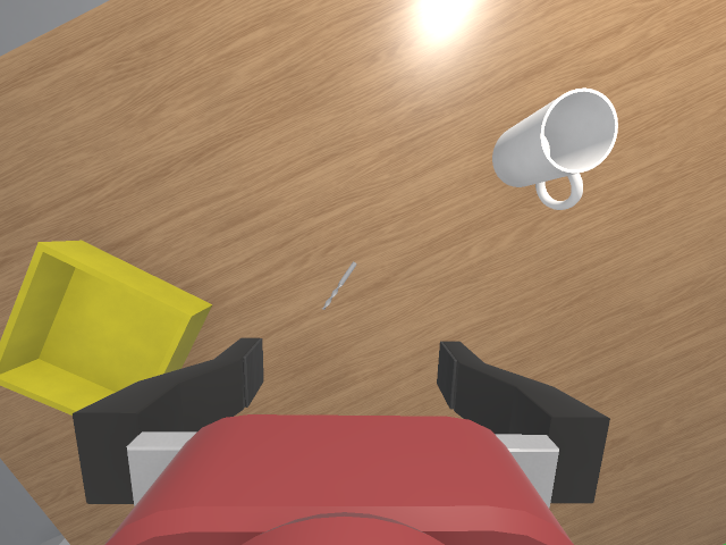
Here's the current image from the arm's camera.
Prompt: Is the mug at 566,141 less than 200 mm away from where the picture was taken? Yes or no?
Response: no

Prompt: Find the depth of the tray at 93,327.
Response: about 359 mm

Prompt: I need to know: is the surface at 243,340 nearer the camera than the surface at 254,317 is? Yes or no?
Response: yes

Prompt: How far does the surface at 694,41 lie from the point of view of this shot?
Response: about 334 mm

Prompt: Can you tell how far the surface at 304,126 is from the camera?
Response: about 332 mm

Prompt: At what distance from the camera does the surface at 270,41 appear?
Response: about 316 mm

